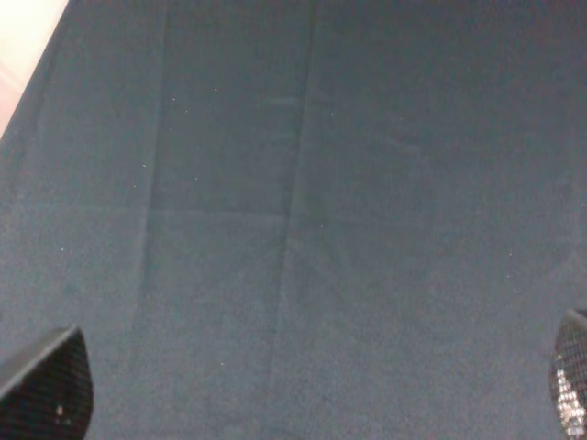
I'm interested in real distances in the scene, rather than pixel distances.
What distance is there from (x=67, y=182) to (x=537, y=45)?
418 mm

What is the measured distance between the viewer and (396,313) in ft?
1.227

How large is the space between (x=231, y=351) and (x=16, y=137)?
0.247m

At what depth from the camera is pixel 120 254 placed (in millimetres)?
393

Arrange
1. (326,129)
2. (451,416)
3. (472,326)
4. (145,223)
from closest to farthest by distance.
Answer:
(451,416) → (472,326) → (145,223) → (326,129)

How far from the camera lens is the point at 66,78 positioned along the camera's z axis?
1.565ft

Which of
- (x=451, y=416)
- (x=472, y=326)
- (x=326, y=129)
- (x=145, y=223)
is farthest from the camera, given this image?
(x=326, y=129)

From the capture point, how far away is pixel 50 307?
37.2cm

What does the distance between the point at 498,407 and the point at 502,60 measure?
0.301m

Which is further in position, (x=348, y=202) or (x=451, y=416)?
(x=348, y=202)

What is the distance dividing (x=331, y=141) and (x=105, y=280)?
0.201 metres

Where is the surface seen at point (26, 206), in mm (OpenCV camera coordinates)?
(-194, -7, 411)

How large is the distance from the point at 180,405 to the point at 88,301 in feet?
0.313

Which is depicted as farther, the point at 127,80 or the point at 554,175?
the point at 127,80

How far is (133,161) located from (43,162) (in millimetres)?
68

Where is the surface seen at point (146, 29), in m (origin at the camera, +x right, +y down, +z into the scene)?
(-0.133, -0.169, 0.510)

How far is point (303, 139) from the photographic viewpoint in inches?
17.66

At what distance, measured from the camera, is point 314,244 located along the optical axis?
40.0 centimetres

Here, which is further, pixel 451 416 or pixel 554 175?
pixel 554 175

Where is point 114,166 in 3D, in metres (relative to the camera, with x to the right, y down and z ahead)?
(-0.137, -0.039, 0.431)

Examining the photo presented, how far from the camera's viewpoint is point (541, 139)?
1.475ft

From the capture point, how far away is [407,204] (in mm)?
418

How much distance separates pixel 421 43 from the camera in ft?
1.661
